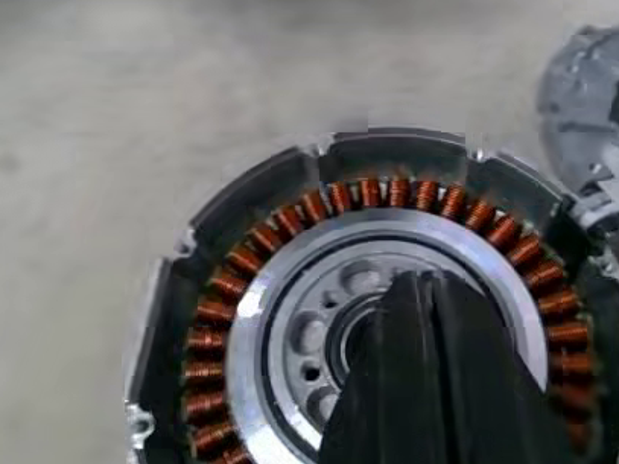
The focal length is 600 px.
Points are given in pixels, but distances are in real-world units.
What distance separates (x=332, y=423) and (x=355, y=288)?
0.048 meters

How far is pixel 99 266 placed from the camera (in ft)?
0.490

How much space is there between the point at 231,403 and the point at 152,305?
0.024 m

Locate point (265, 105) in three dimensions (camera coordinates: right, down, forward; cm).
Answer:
(-1.2, -3.6, 16.9)

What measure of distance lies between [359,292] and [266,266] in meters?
0.019

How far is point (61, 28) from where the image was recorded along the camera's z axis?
7.63 inches

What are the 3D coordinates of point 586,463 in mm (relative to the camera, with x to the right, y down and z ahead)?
(48, 40, 101)

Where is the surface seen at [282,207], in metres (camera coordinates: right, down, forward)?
(-0.006, -0.005, 0.130)

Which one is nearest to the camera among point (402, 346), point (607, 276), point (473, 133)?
point (402, 346)

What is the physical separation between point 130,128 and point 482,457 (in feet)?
0.455

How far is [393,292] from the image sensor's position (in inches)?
3.42

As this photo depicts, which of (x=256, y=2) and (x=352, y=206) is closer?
(x=352, y=206)

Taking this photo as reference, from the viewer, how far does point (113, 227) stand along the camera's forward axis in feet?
0.508

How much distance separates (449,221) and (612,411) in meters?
0.046

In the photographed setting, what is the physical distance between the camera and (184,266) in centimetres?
12.3

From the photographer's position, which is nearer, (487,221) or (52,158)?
(487,221)

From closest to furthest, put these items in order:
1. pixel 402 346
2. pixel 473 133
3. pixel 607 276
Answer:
pixel 402 346, pixel 607 276, pixel 473 133

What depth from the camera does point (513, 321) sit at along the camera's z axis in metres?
0.110

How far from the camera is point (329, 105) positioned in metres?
0.167

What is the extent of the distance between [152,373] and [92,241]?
53 mm

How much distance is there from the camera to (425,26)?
17.9 cm

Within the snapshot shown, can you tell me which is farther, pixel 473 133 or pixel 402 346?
pixel 473 133

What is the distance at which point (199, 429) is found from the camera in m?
0.111
